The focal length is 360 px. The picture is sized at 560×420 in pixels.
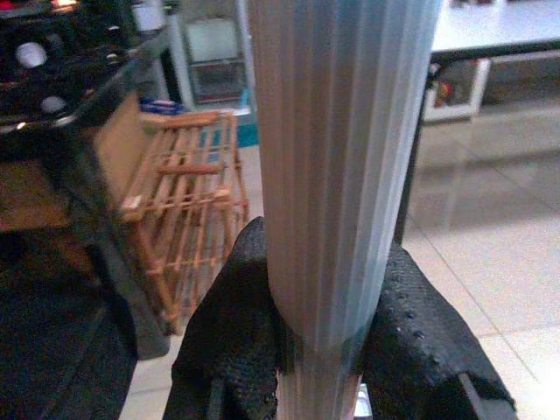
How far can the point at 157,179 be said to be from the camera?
0.90 meters

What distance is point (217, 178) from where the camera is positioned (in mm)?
878

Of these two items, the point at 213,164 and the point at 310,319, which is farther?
the point at 213,164

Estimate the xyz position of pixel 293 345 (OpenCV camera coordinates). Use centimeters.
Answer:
(0.2, 2.7, 6.8)

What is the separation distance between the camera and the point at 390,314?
0.214 feet

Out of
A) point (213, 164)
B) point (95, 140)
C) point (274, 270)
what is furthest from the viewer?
point (213, 164)

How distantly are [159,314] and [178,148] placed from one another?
0.47 metres

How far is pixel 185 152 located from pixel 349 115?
1.01m

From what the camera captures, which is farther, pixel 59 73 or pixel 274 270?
pixel 59 73

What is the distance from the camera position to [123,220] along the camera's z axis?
0.79 m

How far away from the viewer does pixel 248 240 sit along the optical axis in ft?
0.26

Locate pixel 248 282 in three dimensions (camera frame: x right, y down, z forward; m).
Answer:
(-0.006, 0.014, 0.067)

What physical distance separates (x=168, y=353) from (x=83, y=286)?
0.30 metres

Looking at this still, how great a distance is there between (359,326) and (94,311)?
91.8 cm

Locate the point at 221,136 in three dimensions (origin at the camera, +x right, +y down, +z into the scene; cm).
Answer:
(-18.8, -22.1, 111.5)

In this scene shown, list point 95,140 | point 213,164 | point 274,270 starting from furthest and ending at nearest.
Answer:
point 213,164 > point 95,140 > point 274,270

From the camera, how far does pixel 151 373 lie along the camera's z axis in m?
0.97

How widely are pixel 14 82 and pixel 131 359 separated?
2.477ft

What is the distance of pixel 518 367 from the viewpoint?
91.0 centimetres

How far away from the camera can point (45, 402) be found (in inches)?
26.28

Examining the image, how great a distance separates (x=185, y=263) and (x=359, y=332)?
2.906ft

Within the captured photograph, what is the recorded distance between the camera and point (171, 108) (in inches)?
52.33
